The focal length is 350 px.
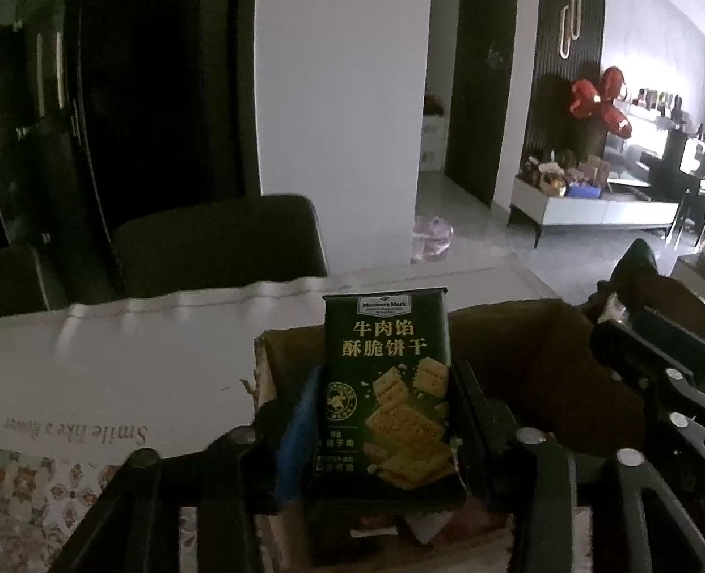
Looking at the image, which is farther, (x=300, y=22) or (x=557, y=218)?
(x=557, y=218)

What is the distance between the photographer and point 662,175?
2273 mm

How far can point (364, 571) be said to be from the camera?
0.353 ft

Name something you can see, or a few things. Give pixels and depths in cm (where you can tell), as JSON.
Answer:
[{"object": "dark green cracker packet", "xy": [387, 384], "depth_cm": 11.1}, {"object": "patterned cloth", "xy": [21, 498]}, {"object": "white runner", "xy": [106, 367], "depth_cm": 37.2}, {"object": "open cardboard box", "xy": [548, 350], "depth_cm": 25.6}]

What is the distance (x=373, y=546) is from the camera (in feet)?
0.716

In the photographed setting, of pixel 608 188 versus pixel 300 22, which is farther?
pixel 608 188

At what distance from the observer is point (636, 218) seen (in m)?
2.152

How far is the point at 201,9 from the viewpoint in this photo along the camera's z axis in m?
0.865

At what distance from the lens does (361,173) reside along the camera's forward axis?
4.065 feet

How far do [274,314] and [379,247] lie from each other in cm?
102.3

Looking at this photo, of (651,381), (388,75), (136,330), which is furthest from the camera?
(388,75)

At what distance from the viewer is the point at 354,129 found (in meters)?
1.134

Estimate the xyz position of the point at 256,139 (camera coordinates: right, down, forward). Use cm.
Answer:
(-33.4, -49.0, 107.5)

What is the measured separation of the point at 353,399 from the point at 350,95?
3.841ft

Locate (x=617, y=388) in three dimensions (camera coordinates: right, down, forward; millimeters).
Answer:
(179, 72, 180)

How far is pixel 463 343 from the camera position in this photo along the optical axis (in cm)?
24.1

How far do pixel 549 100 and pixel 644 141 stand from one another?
125.4 cm

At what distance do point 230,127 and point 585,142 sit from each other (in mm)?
2359
